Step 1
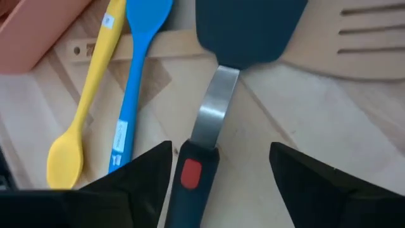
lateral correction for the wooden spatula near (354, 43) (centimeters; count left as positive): -8.2
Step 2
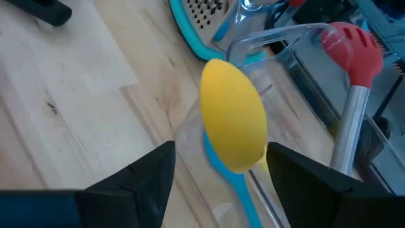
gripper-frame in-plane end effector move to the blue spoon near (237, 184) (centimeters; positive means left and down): [-2.3, 7.8]
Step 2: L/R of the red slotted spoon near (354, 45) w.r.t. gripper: right
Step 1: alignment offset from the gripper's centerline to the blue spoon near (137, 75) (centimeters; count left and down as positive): [6.5, -2.6]
